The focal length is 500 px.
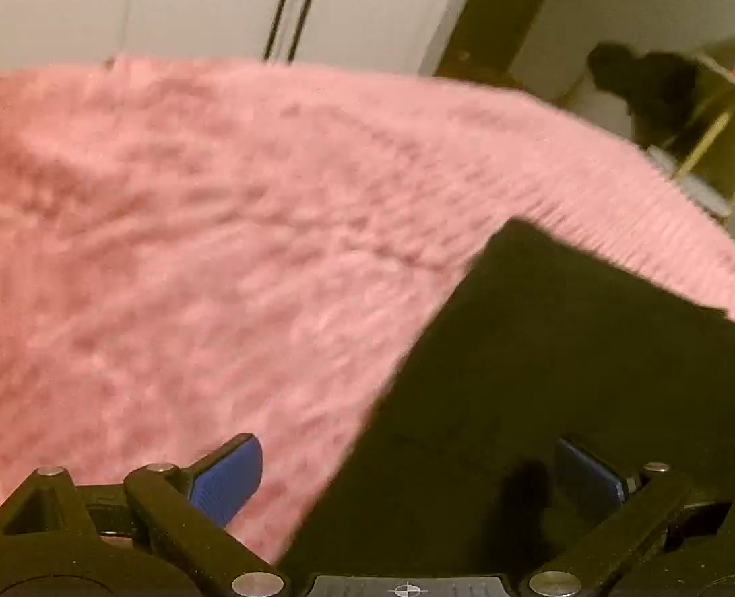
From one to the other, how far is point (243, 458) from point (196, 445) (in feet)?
0.239

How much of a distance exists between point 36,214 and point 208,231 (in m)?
0.106

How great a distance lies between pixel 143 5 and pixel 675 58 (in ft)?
6.139

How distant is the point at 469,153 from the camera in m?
0.437

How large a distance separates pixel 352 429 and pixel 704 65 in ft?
6.929

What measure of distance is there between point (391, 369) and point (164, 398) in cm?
10.8

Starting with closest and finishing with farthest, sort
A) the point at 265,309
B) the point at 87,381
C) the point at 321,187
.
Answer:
1. the point at 87,381
2. the point at 265,309
3. the point at 321,187

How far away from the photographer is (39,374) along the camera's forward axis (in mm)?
183

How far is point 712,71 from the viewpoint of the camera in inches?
57.97

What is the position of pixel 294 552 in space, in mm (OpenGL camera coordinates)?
(-27, -87, -157)

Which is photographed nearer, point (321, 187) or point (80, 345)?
point (80, 345)

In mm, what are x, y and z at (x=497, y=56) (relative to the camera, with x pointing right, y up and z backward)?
(672, 1304, -2415)

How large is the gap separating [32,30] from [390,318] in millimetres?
1132

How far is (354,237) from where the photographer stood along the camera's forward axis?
0.301 metres

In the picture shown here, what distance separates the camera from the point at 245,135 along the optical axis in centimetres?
34.3

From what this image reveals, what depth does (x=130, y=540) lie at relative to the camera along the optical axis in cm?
8.6

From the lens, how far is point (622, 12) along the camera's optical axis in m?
1.821

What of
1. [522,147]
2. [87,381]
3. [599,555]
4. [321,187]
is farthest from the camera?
[522,147]

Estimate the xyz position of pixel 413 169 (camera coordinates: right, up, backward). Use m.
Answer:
(0.035, 0.100, -0.383)

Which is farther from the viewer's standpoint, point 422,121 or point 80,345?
point 422,121

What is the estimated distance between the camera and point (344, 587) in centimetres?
6.0

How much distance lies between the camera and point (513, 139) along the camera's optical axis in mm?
500

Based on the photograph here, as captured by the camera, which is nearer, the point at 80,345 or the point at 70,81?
the point at 80,345
